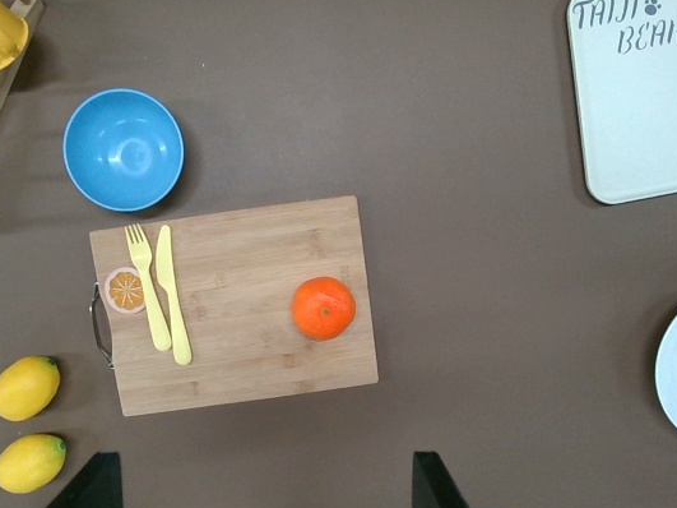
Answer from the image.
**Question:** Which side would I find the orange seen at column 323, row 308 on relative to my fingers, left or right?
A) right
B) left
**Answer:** A

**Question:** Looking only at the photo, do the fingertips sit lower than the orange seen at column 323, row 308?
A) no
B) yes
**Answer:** B

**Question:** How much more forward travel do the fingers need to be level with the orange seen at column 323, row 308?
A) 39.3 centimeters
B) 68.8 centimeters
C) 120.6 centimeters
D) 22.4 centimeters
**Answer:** A

